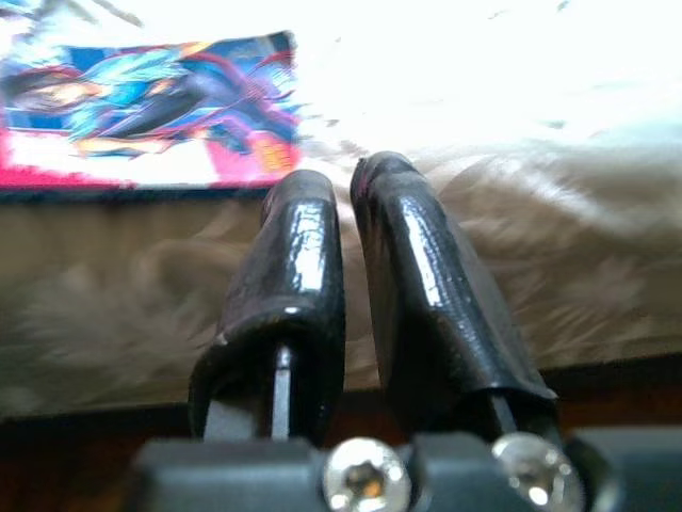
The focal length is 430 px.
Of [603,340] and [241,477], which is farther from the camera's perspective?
[603,340]

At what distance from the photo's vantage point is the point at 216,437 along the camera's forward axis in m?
0.071

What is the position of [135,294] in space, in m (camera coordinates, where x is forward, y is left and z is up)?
(0.299, 0.143, -0.030)

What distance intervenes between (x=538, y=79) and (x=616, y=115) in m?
0.066

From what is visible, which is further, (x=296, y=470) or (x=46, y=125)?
(x=46, y=125)

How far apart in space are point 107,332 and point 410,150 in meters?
0.266

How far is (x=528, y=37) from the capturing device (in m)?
0.389

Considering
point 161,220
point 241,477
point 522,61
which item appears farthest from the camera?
point 522,61

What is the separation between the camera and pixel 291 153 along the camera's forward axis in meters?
0.286

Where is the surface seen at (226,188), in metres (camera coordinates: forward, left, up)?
(0.276, 0.073, 0.041)

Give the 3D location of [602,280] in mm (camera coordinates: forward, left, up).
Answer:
(360, -225, -24)

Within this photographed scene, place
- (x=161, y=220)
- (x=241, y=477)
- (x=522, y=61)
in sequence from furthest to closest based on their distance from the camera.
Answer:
(x=522, y=61) > (x=161, y=220) > (x=241, y=477)

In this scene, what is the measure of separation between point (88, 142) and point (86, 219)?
5.2cm

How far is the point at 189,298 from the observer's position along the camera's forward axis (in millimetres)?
308

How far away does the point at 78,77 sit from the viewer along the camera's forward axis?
1.020 feet

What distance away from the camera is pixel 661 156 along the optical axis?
31.0 centimetres

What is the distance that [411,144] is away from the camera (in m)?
0.300

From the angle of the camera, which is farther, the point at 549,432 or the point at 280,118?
the point at 280,118

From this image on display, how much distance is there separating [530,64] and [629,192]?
13.8 cm

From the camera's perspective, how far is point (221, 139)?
28.3 centimetres

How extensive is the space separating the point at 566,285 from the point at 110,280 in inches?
14.05

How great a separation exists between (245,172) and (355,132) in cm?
8.4

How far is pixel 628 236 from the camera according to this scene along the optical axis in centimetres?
32.6
